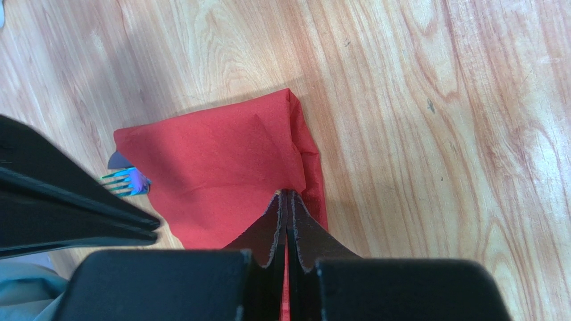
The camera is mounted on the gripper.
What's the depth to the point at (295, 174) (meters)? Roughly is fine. ~0.14 m.
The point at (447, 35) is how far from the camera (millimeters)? ~98 mm.
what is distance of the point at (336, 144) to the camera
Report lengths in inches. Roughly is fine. ~5 in.
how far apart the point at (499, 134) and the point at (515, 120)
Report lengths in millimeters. ~6 mm.
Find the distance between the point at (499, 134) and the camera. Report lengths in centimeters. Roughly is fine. ~10 cm.
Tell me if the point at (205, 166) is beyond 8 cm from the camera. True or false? True.
